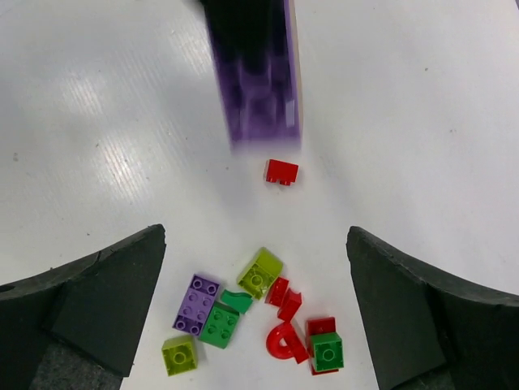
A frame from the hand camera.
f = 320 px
**In this photo, which way must the green brick near (222,320) travel vertically to reach the red lego near (281,171): up or down?**
Up.

**In the frame, which way do you look from the red lego near (281,171) to find the green lego near (260,274): down or up?**
Down.

**Would a person carrying the purple lego near (200,296) over to the red lego near (281,171) have to move it toward the right or the left side of the photo?**
Right.

**Is your hand currently to the right of the green brick near (222,320)?**
Yes.

